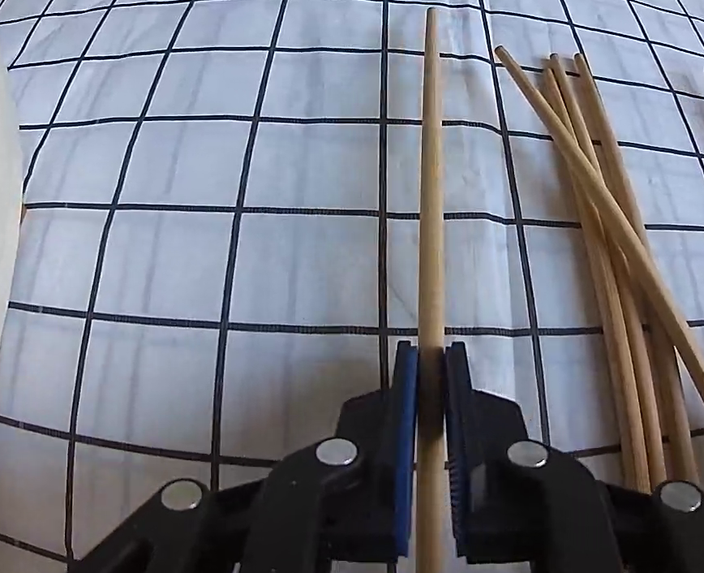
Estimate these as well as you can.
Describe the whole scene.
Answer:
A black two-jawed gripper reaches in from the bottom and has a pale wooden stick between its jaws. To the right, several similar sticks lie in a loose pile, one crossing over the others. Everything is over a white surface with black grid lines.
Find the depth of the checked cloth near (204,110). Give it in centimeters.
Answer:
17.3 cm.
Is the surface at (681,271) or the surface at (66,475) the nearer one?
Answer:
The surface at (66,475).
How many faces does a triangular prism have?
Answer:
Five
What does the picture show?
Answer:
A black gripper holds a thin wooden stick above a white cloth with a black grid, with more sticks lying to the right.
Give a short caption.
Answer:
Gripper holding a wooden stick
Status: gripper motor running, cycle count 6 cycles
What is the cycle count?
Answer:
6 cycles
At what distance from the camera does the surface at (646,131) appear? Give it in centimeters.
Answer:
17.5 cm.
